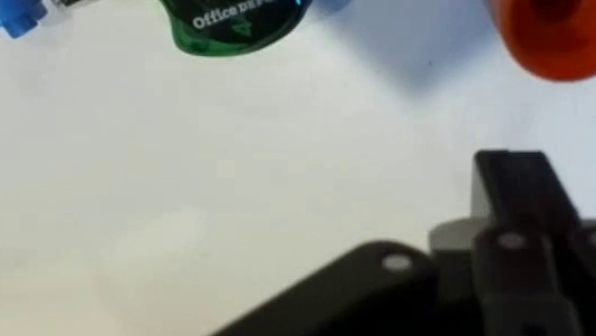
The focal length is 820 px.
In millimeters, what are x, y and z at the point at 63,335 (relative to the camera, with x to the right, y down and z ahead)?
(-91, 65, 335)

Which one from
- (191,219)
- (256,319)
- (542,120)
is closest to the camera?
(256,319)

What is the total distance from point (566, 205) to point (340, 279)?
0.047 metres

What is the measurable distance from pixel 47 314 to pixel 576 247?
25.3 centimetres

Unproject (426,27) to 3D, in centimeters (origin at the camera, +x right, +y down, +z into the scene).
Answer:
(4.3, -4.7, 26.9)

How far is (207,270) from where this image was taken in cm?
31.6

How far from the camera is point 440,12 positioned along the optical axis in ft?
0.874

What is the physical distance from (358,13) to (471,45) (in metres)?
0.039

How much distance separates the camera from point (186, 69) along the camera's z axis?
0.927 feet

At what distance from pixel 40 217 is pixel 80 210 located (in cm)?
1.5

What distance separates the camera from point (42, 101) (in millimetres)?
292

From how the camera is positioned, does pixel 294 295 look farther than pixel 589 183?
No

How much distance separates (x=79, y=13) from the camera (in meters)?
0.277

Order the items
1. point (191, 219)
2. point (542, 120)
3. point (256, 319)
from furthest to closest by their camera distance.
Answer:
point (191, 219), point (542, 120), point (256, 319)

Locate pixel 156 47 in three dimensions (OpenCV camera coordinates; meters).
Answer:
(-0.047, -0.041, 0.280)

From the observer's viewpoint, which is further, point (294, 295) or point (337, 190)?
point (337, 190)

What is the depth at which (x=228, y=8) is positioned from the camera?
0.816 ft

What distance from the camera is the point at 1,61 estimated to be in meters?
0.287

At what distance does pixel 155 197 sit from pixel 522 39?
16.5 centimetres

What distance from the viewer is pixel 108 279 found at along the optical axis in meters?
0.322

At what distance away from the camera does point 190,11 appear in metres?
0.252

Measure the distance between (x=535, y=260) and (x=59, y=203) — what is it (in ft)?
0.736
